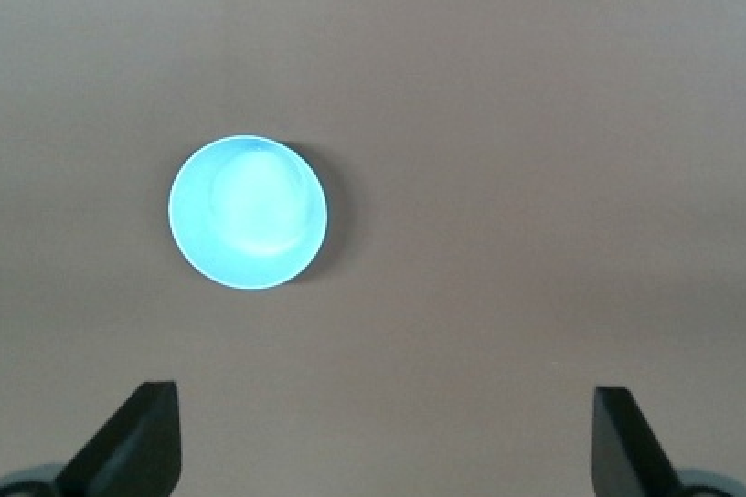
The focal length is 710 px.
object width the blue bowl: 4.7 inches
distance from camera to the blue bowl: 22.7 inches
